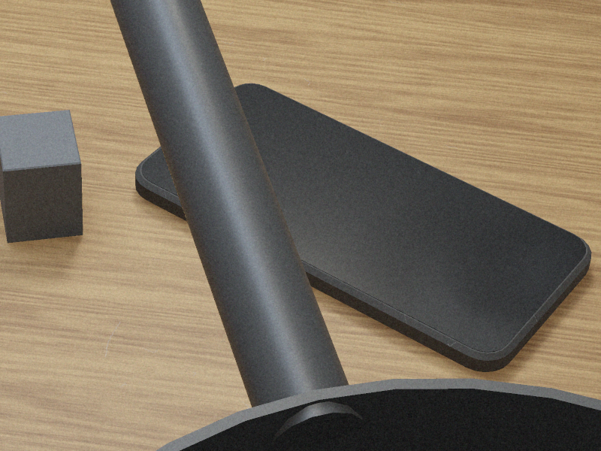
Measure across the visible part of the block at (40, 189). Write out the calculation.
Actual span ~ 4.0 cm
Endpoints: (34, 113), (45, 238)
Span in the image = sqrt((45 - 34)**2 + (238 - 113)**2) = 125 px
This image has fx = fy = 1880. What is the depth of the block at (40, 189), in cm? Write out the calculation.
Distance = focal length * actual span / span in the image = 1880 * 4.0 / 125 = 60.2 cm
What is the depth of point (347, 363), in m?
0.57
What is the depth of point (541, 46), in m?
0.69
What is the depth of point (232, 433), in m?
0.39
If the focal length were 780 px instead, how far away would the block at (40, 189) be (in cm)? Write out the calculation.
Distance = focal length * actual span / span in the image = 780 * 4.0 / 125 = 25.0 cm
